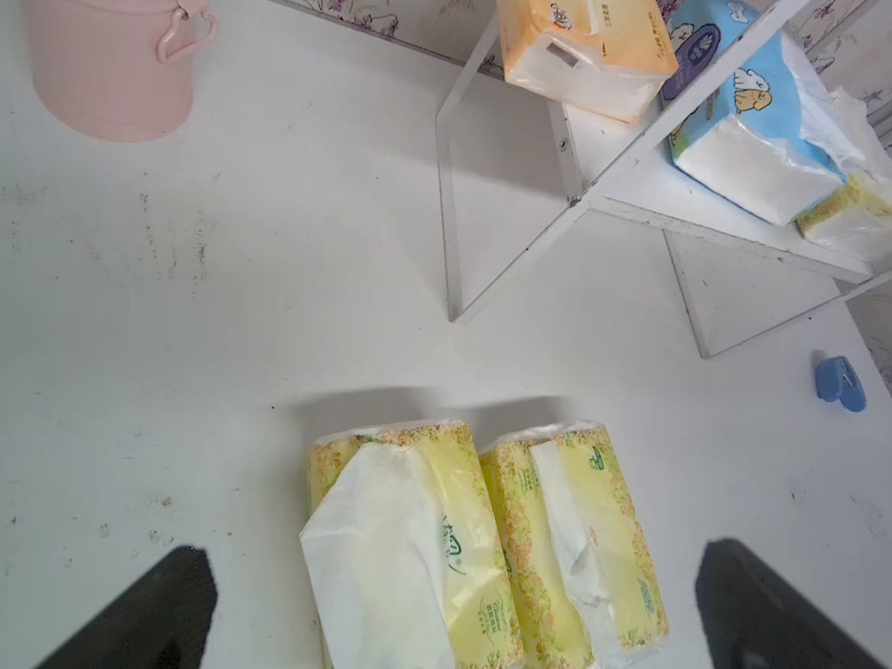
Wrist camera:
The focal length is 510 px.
tool tip to the light blue pack along axis: 23 cm.
lateral correction for the pink cup: Left.
lateral correction for the light blue pack: Right: 17 cm.
hand-cam up/down offset from the tool axis to the light blue pack: Up: 2 cm.
the pink cup camera range: 28 cm.
